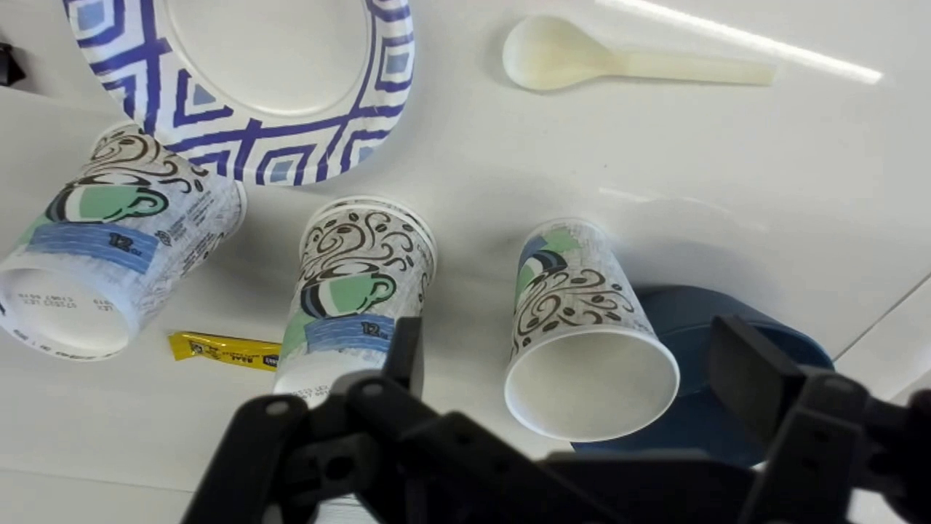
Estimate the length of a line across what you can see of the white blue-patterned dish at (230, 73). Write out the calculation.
True size ≈ 14.4 cm
Opposite edges: (110, 92), (408, 92)
Apparent size = 408 − 110 = 298 px
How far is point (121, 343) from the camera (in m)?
0.257
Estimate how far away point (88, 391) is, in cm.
47.4
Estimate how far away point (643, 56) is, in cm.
28.3
